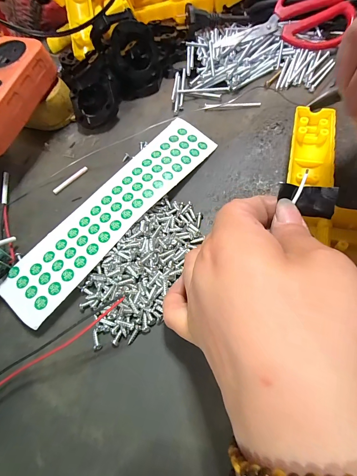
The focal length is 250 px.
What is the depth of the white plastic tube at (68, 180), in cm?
25.5
